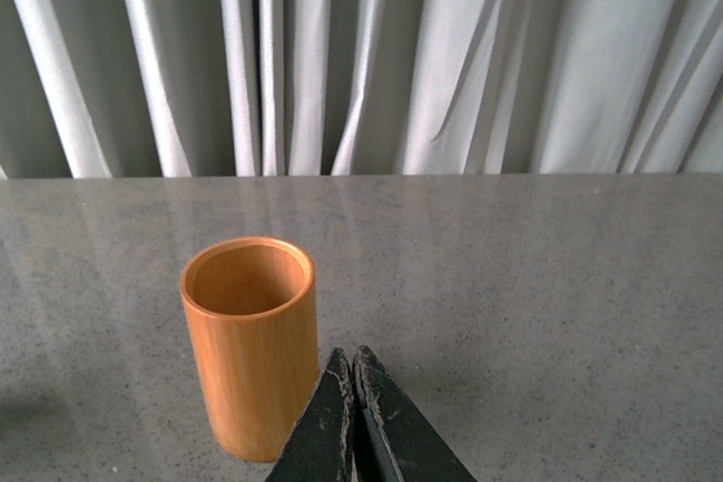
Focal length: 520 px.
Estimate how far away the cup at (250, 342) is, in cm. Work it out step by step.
Real span ≈ 14.9 cm
Edges: (244, 238), (257, 460)
Span in pixels = √((257 − 244)² + (460 − 238)²) = 222 px
Distance = focal length × real span ÷ span in pixels = 520 × 14.9 ÷ 222 = 34.9 cm
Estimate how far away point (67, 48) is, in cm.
60.6
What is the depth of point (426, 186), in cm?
66.9
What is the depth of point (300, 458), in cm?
6.9
